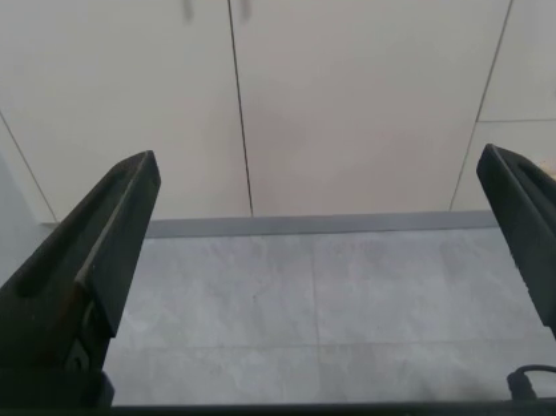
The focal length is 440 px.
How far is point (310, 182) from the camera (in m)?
0.845
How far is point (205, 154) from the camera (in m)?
0.789
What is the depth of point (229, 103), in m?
0.719
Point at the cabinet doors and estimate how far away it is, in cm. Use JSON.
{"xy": [244, 57], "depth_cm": 66.8}
